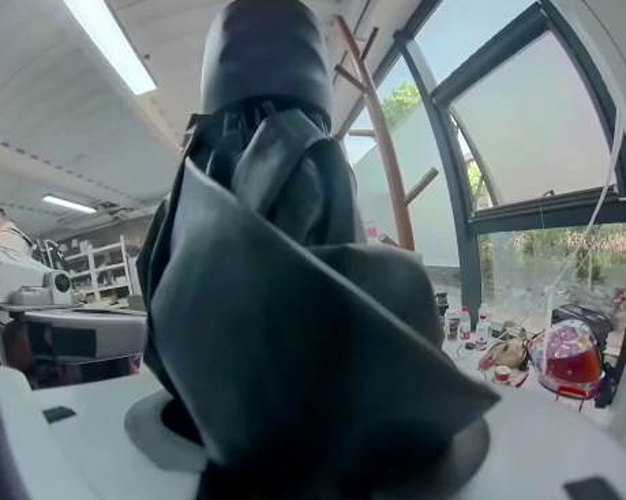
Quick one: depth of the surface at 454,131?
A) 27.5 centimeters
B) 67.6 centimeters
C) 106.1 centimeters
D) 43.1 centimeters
C
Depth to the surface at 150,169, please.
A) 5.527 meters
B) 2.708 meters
B
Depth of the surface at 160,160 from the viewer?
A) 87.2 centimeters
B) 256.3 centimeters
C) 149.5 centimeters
B
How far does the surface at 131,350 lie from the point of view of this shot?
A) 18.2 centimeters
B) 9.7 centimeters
B
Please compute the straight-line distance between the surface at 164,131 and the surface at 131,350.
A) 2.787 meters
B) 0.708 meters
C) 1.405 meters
A
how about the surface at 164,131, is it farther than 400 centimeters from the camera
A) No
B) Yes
A
